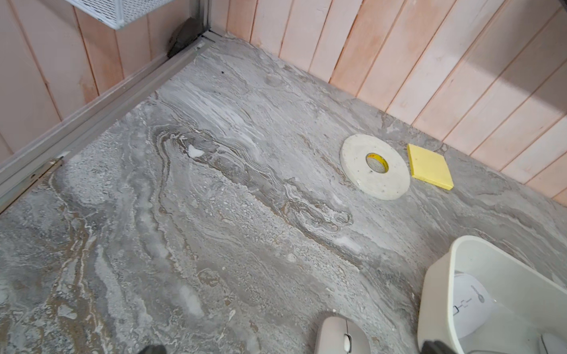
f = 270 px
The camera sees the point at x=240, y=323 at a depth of 10in.
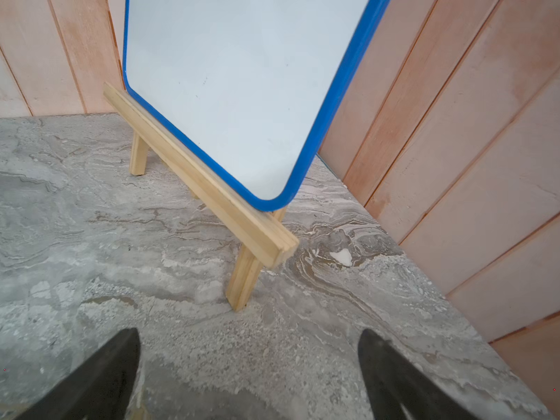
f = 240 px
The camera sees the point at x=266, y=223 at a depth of 5in.
